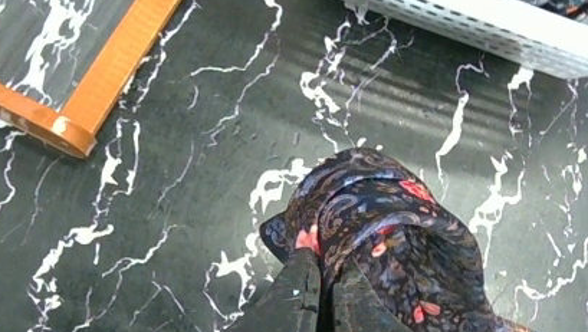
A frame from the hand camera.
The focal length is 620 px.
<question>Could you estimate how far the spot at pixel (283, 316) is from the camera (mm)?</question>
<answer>100</answer>
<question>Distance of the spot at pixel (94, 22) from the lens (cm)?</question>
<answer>38.0</answer>
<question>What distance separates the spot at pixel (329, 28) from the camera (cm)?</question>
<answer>40.5</answer>
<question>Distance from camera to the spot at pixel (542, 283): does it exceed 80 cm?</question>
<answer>no</answer>
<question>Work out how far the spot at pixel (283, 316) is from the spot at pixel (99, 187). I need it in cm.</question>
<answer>28.1</answer>
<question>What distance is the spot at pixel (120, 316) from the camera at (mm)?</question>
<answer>344</answer>
